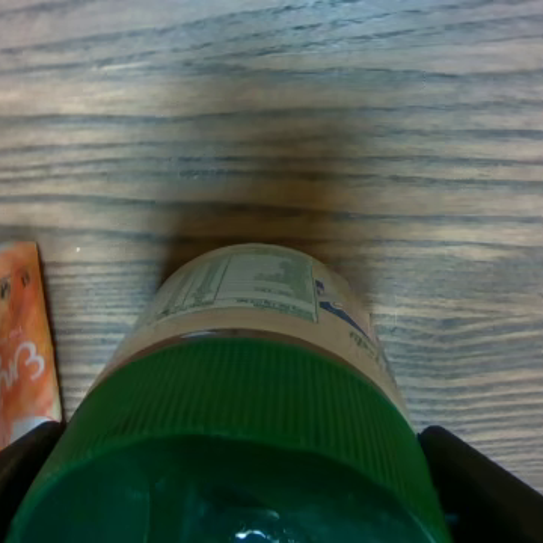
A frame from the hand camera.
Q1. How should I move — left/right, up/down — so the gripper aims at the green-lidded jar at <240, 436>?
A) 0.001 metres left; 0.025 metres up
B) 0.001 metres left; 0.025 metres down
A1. A

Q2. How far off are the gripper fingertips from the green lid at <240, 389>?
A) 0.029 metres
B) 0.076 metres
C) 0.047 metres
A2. A

